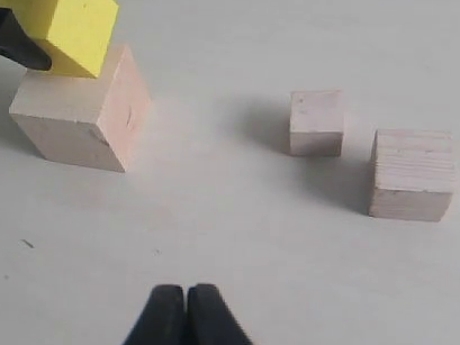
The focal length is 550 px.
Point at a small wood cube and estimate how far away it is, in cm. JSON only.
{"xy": [413, 161], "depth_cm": 38.5}
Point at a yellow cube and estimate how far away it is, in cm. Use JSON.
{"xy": [61, 8], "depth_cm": 37.3}
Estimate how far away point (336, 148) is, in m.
0.444
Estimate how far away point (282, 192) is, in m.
0.451
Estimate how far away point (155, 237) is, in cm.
45.6
